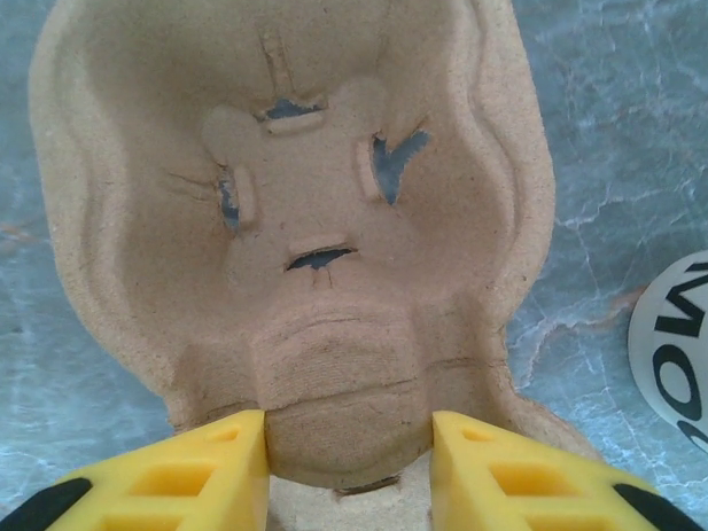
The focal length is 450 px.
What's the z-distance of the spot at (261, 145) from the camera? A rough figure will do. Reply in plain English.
Maybe 13 cm.
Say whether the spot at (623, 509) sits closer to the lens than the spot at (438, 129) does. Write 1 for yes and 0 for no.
1
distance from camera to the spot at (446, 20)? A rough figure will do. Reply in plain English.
10 cm.
